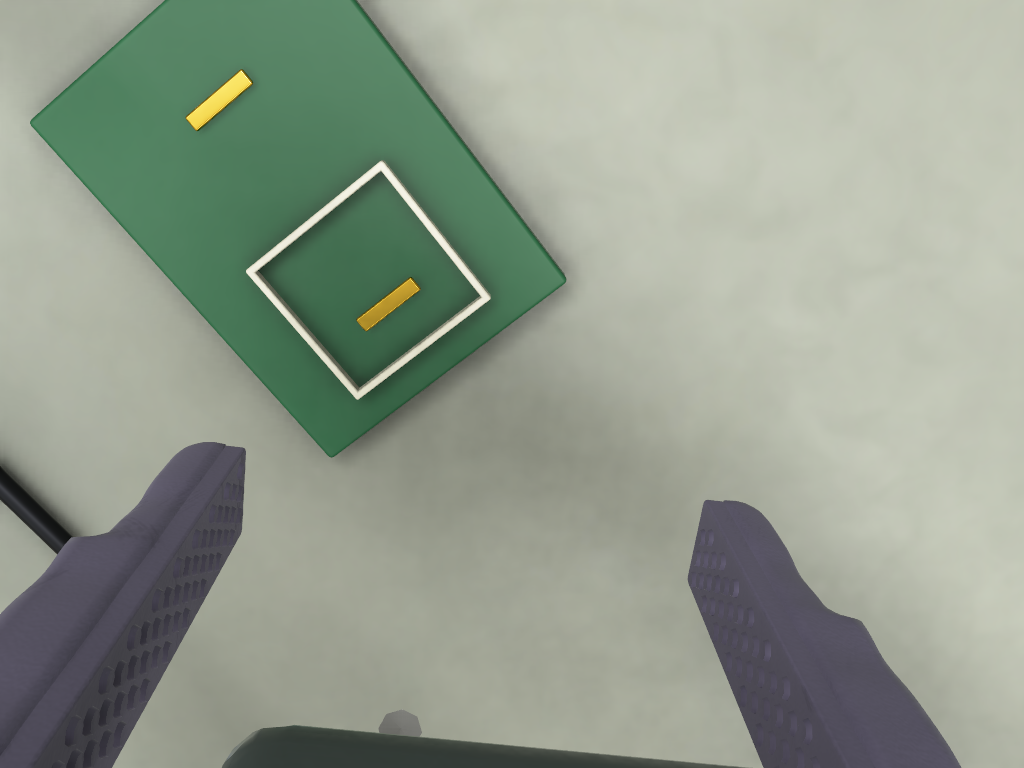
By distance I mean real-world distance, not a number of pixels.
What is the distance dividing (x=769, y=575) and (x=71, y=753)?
0.096 m

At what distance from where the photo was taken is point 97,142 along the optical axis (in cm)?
36.4

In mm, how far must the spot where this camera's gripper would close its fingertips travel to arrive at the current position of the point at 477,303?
222

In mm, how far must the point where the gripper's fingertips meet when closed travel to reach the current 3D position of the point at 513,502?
263

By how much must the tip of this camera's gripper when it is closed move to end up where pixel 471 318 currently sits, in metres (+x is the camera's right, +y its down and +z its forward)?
(-0.010, -0.051, 0.222)

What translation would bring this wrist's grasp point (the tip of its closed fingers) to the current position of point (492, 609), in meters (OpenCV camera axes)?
(-0.002, 0.085, 0.278)

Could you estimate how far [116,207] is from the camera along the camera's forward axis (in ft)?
1.219

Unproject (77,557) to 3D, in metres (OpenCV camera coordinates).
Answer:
(-0.056, 0.022, 0.119)

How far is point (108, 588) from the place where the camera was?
11.3cm

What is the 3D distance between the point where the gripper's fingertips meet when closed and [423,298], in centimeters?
22.9

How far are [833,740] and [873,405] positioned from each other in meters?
0.340

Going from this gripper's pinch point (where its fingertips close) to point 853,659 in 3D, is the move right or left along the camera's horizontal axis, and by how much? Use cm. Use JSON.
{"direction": "right", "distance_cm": 5.1}

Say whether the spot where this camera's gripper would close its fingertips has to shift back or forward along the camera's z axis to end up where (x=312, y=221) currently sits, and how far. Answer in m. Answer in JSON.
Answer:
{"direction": "forward", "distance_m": 0.202}

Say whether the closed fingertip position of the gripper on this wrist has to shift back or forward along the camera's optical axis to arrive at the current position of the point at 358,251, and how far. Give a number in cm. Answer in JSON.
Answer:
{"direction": "forward", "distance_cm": 21.2}

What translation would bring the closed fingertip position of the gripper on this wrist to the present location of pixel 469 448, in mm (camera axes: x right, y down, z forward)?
(-12, 6, 253)

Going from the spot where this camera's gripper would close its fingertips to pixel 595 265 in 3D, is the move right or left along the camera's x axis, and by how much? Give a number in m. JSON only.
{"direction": "right", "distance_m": 0.043}

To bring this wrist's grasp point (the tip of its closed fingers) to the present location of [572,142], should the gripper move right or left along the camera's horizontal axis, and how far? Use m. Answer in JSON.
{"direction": "right", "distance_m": 0.032}

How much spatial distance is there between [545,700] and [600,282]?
0.212 meters

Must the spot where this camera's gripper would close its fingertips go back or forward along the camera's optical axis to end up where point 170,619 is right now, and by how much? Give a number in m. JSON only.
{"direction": "back", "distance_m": 0.043}

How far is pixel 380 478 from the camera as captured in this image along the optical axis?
0.423 metres
